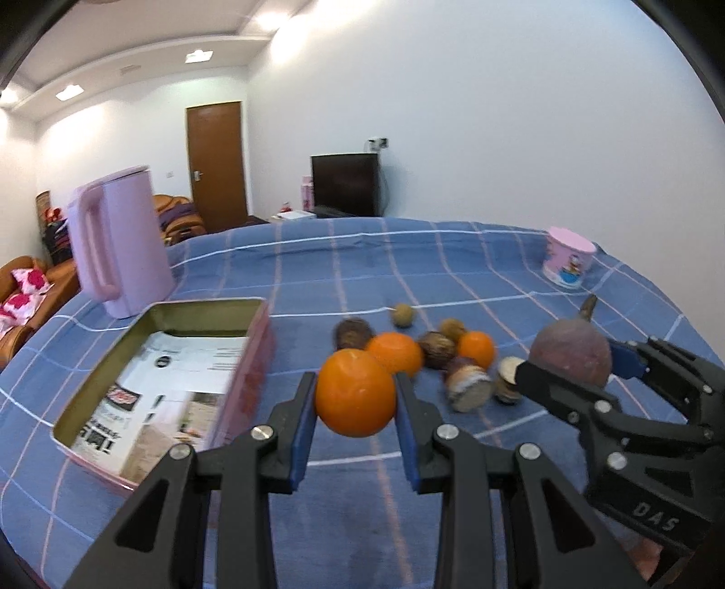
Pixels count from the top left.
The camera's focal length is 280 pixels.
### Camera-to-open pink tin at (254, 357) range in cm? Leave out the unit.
20.7

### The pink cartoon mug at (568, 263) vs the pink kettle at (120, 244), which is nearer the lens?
pink kettle

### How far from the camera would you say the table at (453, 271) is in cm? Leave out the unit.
42.5

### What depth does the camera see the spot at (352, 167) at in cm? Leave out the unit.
164.2

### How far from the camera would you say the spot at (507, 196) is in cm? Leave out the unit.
105.6

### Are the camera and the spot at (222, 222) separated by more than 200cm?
yes

